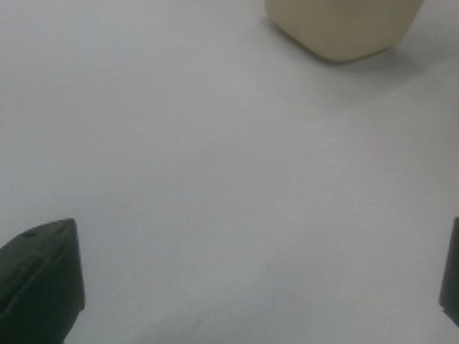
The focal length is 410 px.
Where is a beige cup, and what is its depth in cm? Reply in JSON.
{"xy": [347, 19], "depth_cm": 22.9}
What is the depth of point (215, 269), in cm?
15.1
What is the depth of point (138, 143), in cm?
18.7
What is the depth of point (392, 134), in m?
0.22
